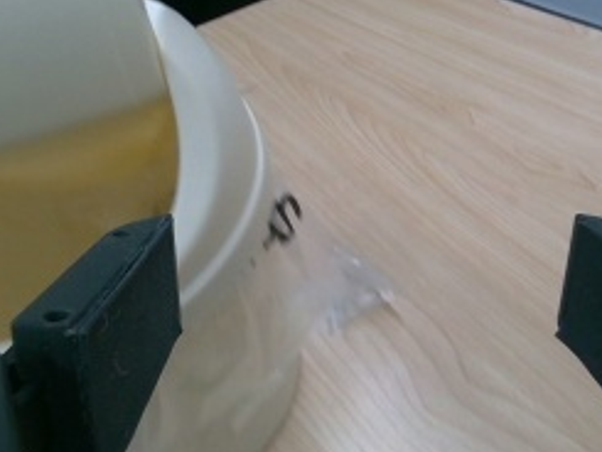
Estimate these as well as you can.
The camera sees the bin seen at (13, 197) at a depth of 219 millimetres.
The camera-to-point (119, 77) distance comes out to 130 millimetres.
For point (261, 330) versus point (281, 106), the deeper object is point (281, 106).
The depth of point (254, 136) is 170 millimetres.
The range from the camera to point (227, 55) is 507 millimetres.
